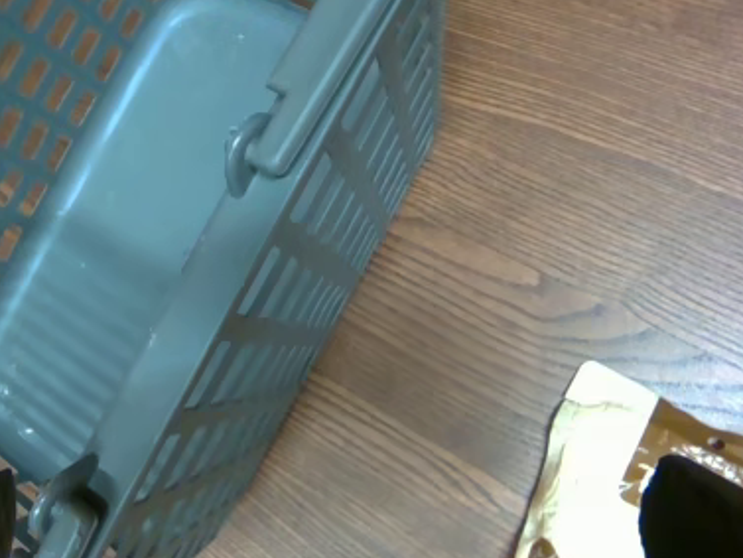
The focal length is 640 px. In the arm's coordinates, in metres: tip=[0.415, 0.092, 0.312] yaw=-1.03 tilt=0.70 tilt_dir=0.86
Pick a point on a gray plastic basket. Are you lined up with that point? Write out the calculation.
Gray plastic basket: pixel (56, 127)
Spot straight below the gripper: (440, 419)
Offset right in the picture ≈ -0.248 m
Offset up in the picture ≈ 0.192 m
Picture right, in the arm's axes = (cos(yaw), sin(yaw)) = (cos(-1.03), sin(-1.03)) = (0.515, -0.857)
Picture up, in the arm's axes = (-sin(yaw), cos(yaw)) = (0.857, 0.515)
Move = offset right × picture right + offset up × picture up = -0.248 × (0.515, -0.857) + 0.192 × (0.857, 0.515) = (0.037, 0.311) m
New position = tip + move = (0.415, 0.092) + (0.037, 0.311) = (0.452, 0.403) m
Distance to move = √(0.037² + 0.311²) = 0.313 m
Lined up (within 0.02 m)? 0.313 ≥ 0.02, so no
